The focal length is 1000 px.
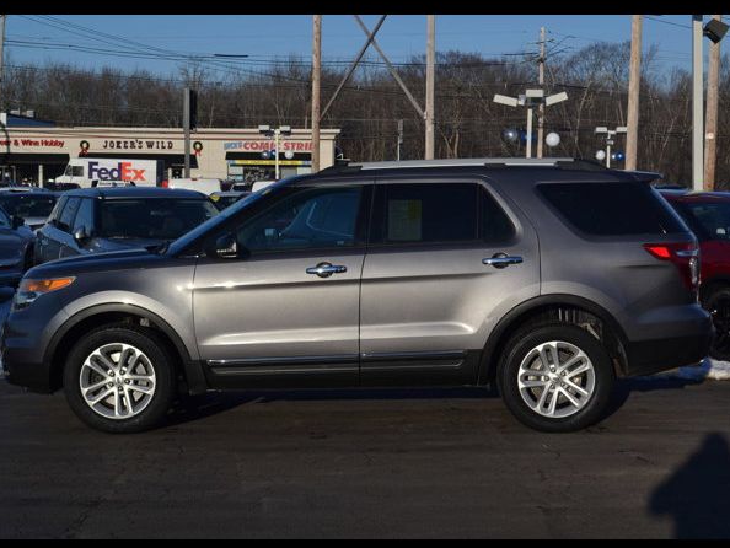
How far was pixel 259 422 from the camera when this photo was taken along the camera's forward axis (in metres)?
7.69

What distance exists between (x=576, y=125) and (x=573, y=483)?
61088 millimetres

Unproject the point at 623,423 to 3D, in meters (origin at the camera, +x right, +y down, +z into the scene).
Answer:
(1.97, 1.13, 7.60)

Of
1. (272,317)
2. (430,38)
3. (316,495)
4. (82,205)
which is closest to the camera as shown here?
(316,495)

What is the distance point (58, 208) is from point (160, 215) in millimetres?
2430

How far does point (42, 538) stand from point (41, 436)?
7.48 feet

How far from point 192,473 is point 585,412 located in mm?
2812

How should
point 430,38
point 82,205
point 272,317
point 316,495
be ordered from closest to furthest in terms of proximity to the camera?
1. point 316,495
2. point 272,317
3. point 82,205
4. point 430,38

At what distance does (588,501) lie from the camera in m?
5.70

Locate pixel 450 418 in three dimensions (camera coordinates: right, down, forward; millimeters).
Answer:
(664, 1123, 7782)

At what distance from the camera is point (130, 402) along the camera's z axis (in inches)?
284

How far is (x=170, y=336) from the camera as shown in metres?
7.13

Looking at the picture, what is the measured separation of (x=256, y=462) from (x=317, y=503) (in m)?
0.98

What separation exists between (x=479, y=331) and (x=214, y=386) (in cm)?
194

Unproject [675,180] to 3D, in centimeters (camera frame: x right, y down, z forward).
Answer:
(2110, -639, 6811)

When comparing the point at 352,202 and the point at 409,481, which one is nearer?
the point at 409,481

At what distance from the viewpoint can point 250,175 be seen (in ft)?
215

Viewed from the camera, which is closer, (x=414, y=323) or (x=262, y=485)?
(x=262, y=485)

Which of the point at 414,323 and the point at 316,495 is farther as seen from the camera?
the point at 414,323

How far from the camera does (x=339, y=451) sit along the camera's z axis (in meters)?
6.81

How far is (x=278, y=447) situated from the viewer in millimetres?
6921

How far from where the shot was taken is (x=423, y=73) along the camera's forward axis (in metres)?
53.1

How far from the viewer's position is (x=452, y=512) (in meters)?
5.49
